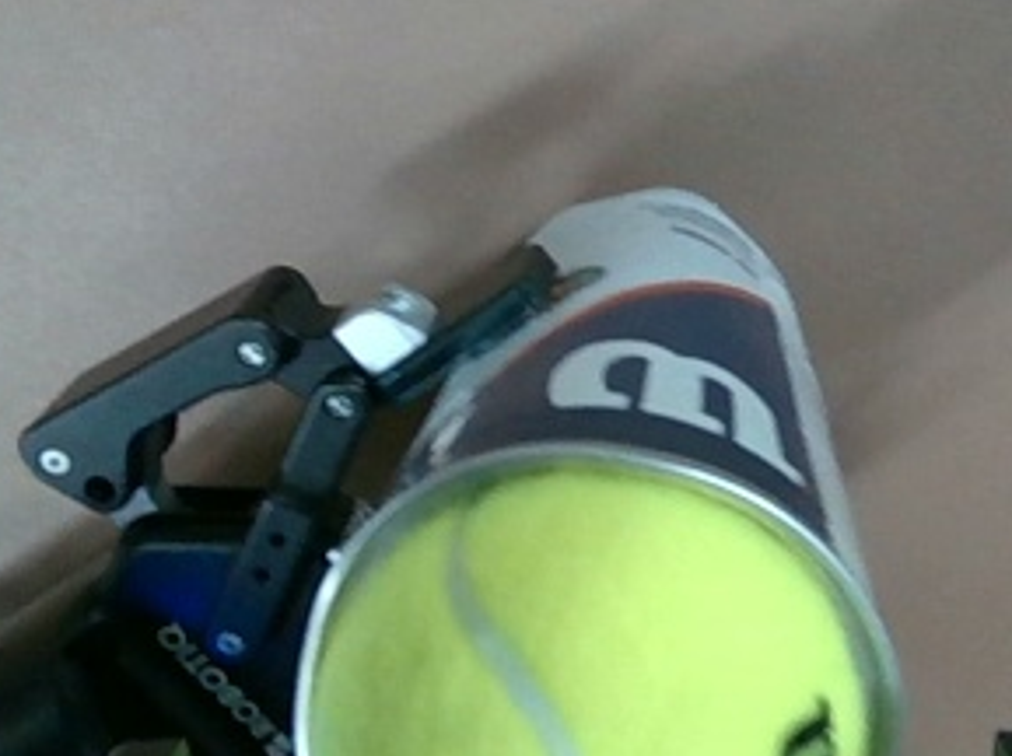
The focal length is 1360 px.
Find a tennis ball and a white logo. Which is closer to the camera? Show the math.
Tennis ball: pixel (586, 705), depth ≈ 15.8 cm
White logo: pixel (670, 383), depth ≈ 19.3 cm
Compare the depths: 15.8 < 19.3
Answer: tennis ball
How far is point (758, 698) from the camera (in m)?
0.16
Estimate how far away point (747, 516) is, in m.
0.17
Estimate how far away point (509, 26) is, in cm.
34.7
